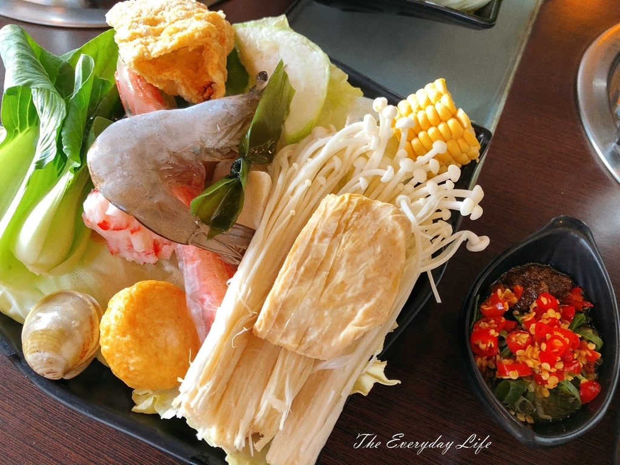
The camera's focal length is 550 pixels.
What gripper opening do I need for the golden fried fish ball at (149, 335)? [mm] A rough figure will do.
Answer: 40 mm
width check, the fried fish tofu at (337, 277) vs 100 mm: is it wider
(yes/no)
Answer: No
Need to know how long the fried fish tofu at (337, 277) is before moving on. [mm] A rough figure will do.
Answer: 62 mm
